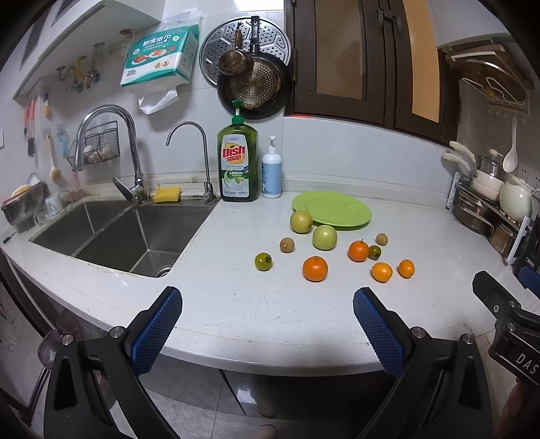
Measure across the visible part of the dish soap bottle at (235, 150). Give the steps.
Real size: about 10.8 cm
Endpoints: (217, 151), (257, 150)
Apparent size = sqrt((257 - 217)^2 + (151 - 150)^2) = 40 px
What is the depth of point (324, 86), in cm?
57.9
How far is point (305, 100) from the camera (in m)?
0.601
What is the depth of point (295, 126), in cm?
59.3
